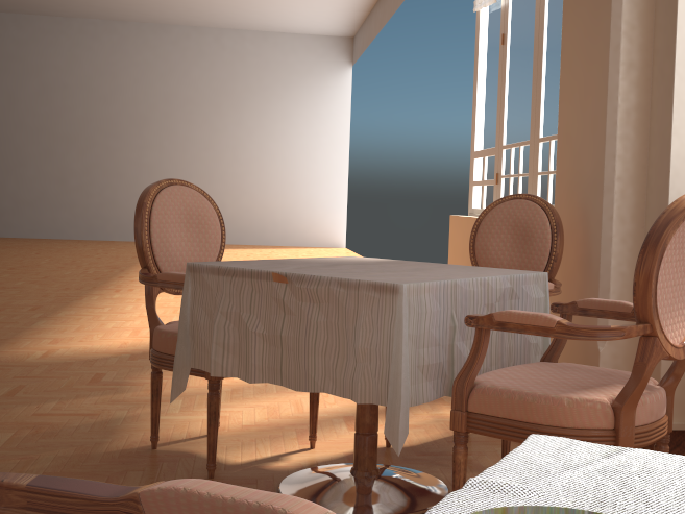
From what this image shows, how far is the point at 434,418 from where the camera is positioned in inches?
149

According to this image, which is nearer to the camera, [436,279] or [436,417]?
[436,279]

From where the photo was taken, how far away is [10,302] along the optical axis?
730 cm

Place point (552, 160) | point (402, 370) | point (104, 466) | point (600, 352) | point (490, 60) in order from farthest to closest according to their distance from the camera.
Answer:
point (490, 60) → point (552, 160) → point (600, 352) → point (104, 466) → point (402, 370)

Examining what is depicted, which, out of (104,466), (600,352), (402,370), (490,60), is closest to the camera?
(402,370)

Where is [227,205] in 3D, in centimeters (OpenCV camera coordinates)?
(-212, -96, 1739)

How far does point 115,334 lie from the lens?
19.2 ft

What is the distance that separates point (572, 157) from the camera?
3.59 meters

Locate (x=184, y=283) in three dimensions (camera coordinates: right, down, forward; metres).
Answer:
(-0.50, 0.08, 2.96)

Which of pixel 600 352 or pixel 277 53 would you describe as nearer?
pixel 600 352

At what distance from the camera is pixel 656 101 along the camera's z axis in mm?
3179

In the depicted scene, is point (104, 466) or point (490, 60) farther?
point (490, 60)

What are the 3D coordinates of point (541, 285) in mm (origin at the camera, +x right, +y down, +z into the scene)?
(610, 87, 2804)

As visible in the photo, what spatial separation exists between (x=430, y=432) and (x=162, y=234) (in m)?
1.26

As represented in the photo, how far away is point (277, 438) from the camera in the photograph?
3423 mm

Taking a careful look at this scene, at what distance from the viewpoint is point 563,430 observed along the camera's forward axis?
2.16 metres

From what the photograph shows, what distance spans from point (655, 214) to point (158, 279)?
67.1 inches

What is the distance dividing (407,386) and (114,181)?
1561cm

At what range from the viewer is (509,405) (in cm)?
223

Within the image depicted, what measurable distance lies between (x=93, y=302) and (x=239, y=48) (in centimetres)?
1064

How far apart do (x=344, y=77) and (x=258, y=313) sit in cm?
1533

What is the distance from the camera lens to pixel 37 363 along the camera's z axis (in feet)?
15.7

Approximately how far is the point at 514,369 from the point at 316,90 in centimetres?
1533
